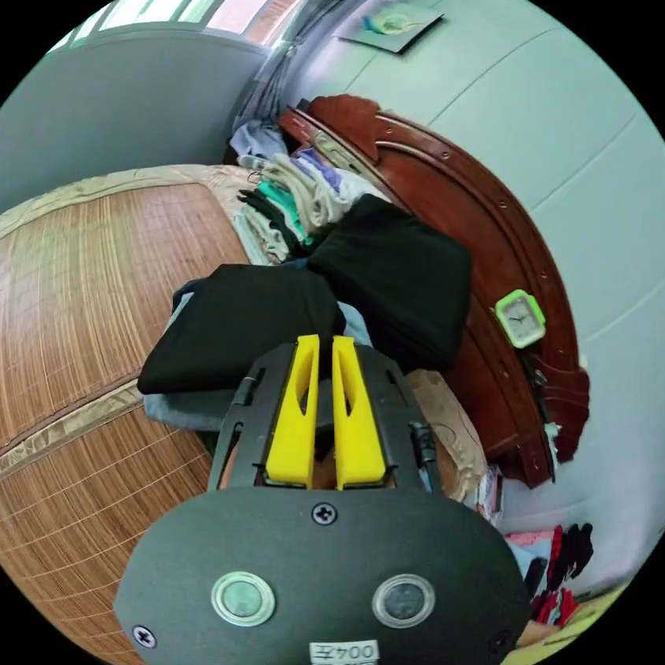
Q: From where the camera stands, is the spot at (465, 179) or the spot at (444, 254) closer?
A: spot at (444, 254)
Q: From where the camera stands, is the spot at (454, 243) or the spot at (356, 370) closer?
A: spot at (356, 370)
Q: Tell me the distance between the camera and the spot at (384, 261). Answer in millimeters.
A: 393
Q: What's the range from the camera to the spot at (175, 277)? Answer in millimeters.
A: 398
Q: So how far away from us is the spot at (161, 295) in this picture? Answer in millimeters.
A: 358
